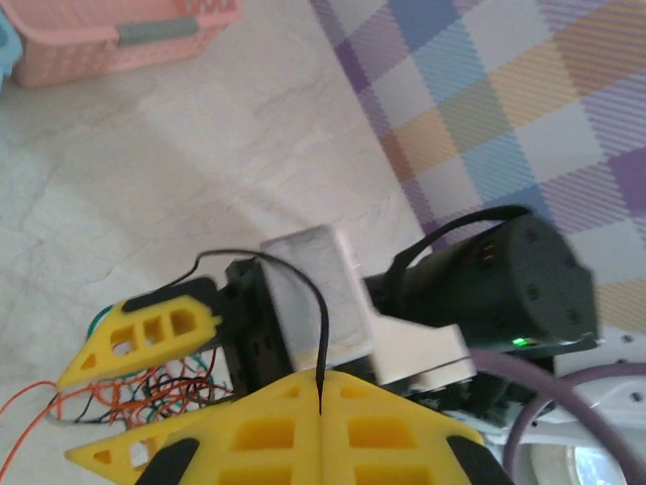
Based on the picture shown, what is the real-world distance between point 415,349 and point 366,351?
0.017 m

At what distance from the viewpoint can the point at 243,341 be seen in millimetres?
182

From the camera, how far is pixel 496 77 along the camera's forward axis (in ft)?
1.824

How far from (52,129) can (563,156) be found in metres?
0.604

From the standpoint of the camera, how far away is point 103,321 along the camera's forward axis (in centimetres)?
15.7

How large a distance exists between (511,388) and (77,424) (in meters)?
0.305

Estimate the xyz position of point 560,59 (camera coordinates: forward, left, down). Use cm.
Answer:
(50.3, -31.2, -23.7)

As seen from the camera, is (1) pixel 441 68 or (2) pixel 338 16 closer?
(1) pixel 441 68

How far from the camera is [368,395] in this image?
0.253 ft

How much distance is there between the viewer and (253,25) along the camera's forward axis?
518 mm

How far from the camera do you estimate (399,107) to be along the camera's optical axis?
26.12 inches

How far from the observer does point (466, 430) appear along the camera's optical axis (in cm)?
6.5

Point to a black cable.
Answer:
(323, 331)

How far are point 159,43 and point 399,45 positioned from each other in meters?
0.396

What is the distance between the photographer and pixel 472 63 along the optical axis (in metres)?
0.567

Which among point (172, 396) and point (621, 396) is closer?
point (621, 396)

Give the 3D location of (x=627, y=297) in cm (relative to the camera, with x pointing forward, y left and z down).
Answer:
(56.2, -44.4, 7.7)

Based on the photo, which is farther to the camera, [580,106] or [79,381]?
[580,106]
